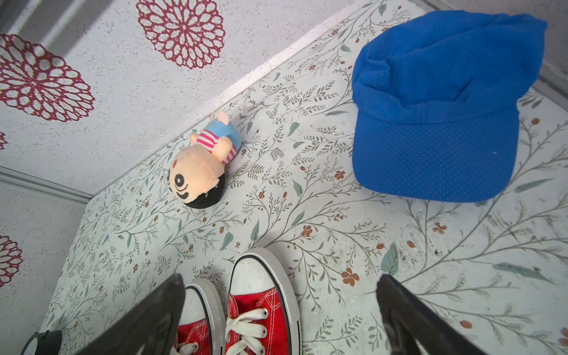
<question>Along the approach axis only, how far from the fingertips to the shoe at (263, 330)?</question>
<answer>about 63 millimeters</answer>
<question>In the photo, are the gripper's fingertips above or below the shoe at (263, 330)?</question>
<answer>above</answer>
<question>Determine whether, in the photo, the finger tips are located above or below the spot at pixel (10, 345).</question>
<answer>above</answer>
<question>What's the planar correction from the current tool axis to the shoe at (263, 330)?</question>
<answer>22 millimeters left, then 159 millimeters down</answer>
